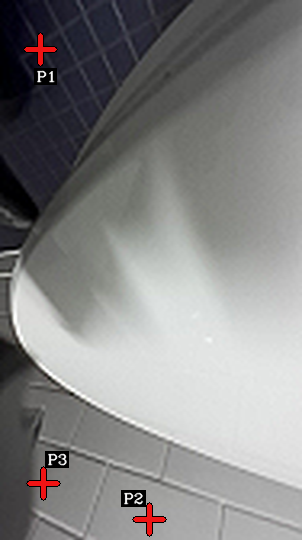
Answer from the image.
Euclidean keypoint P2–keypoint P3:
7 inches
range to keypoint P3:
16 inches
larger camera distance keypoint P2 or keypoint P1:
keypoint P1
